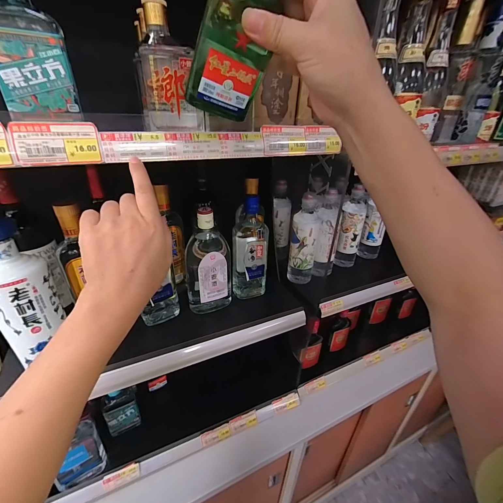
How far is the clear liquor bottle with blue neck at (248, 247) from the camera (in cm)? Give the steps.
Endpoints: (249, 194), (249, 298)
True size ≈ 22.7 cm
Apparent size = 298 − 194 = 104 px
Focal length ≈ 260 px
Depth = focal length × true size / apparent size = 260 × 22.7 / 104 = 56.8 cm
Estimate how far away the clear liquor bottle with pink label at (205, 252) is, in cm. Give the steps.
Endpoints: (205, 205), (209, 312)
True size ≈ 22.3 cm
Apparent size = √((209 − 205)² + (312 − 205)²) = 107 px
Depth = focal length × true size / apparent size = 260 × 22.3 / 107 = 54.2 cm
